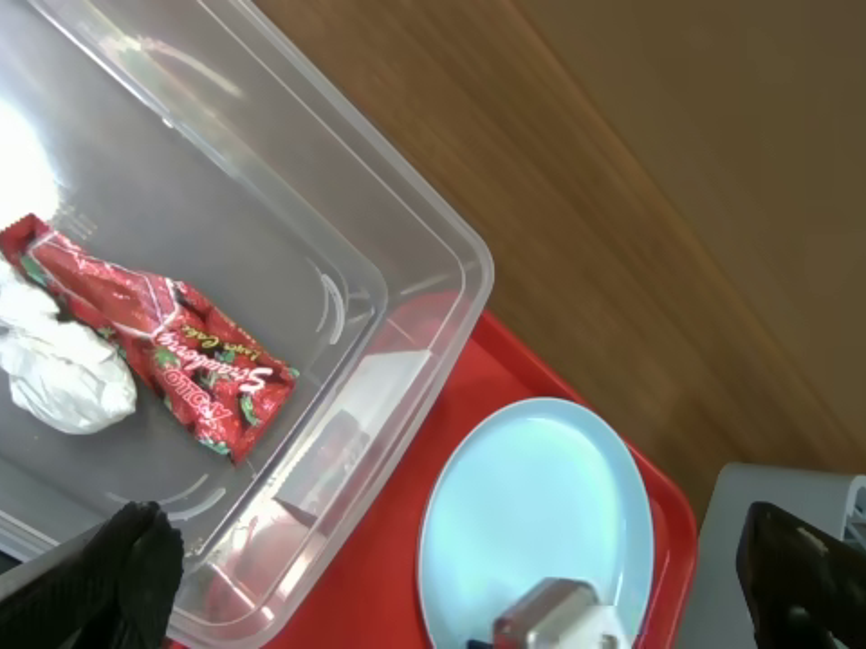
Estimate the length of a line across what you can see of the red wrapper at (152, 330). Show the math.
Physical size: about 13.6 cm
Opposite edges: (18, 221), (270, 425)
Size in the image = sqrt((270 - 18)^2 + (425 - 221)^2) = 324 px
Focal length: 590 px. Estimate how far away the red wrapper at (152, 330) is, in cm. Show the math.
Distance from the camera = focal length * physical size / size in the image = 590 * 13.6 / 324 = 24.8 cm
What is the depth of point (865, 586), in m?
0.066
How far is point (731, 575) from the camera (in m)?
0.428
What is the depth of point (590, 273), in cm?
45.0
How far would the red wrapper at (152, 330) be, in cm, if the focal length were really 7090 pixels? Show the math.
Distance from the camera = focal length * physical size / size in the image = 7090 * 13.6 / 324 = 297.6 cm
